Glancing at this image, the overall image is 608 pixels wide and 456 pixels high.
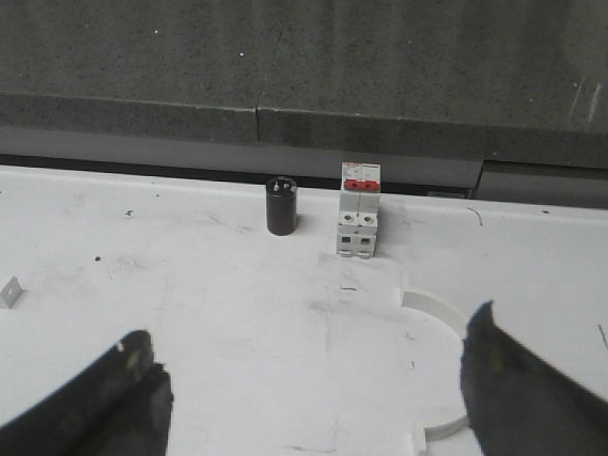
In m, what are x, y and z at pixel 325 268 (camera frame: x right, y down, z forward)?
(0.020, 0.037, 0.485)

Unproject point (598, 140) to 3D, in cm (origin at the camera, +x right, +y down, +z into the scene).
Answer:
(26.6, -7.9, 47.9)

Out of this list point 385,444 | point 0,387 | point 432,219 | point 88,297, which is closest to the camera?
point 385,444

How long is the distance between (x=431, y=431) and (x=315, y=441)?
8.0 cm

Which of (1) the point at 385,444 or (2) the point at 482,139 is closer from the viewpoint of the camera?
(1) the point at 385,444

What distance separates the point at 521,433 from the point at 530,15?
694 mm

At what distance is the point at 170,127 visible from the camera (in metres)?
0.521

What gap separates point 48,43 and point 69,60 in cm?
5.2

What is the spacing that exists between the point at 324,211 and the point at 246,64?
17.9 cm

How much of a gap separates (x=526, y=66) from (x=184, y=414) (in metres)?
0.480

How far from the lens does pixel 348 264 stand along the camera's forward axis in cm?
48.9

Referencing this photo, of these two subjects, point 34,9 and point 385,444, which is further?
point 34,9

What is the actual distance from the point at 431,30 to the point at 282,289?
37.2cm

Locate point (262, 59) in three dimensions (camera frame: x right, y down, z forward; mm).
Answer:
(-45, -183, 568)

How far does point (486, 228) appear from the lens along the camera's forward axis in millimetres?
525

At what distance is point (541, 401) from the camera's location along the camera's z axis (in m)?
0.082

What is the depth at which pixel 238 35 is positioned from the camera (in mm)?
608

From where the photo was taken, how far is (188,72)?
54.6 cm

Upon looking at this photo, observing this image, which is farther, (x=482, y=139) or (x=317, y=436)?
(x=482, y=139)

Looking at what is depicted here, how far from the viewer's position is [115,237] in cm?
50.9

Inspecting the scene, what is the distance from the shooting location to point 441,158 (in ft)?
1.755

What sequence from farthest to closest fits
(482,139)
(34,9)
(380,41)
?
(34,9) > (380,41) > (482,139)

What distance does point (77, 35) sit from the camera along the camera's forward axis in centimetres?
60.3
